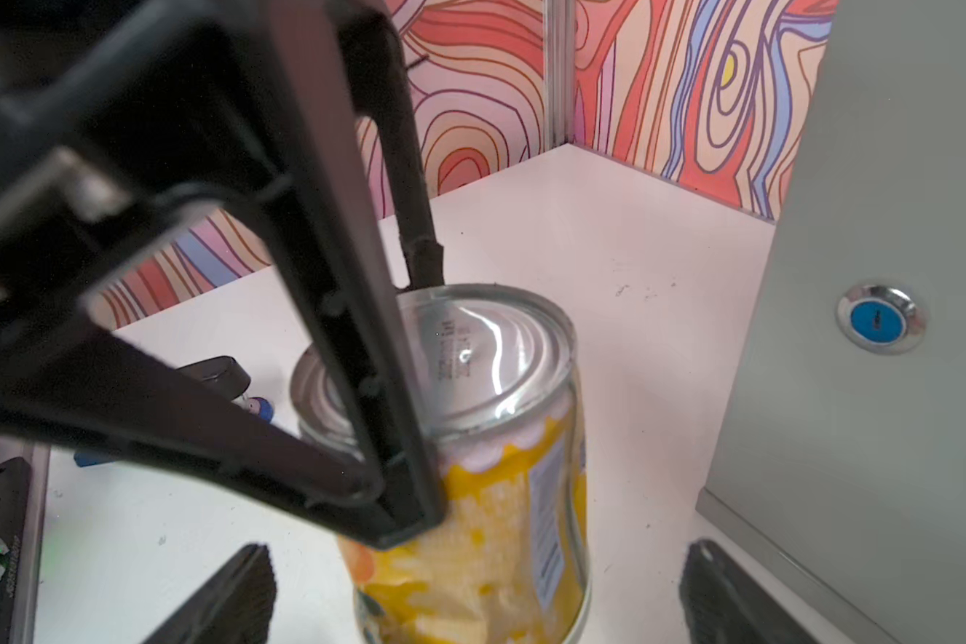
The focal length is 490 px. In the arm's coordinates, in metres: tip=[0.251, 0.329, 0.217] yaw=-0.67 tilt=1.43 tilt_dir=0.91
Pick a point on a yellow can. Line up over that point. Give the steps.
Yellow can: pixel (488, 535)
Spot straight below the gripper: (471, 567)
Gap right in the picture ≈ 0.004 m
Gap up in the picture ≈ 0.001 m
Picture right, in the arm's axes = (cos(yaw), sin(yaw)) = (cos(-0.67), sin(-0.67)) = (0.784, -0.621)
Picture up, in the arm's axes = (-sin(yaw), cos(yaw)) = (0.621, 0.784)
Move = gap right × picture right + gap up × picture up = 0.004 × (0.784, -0.621) + 0.001 × (0.621, 0.784) = (0.004, -0.002) m
Goal = tip + move = (0.251, 0.329) + (0.004, -0.002) = (0.255, 0.327) m
Distance to move = √(0.004² + (-0.002)²) = 0.004 m
Lined up to begin with (within 0.02 m)? 0.004 < 0.02, so yes
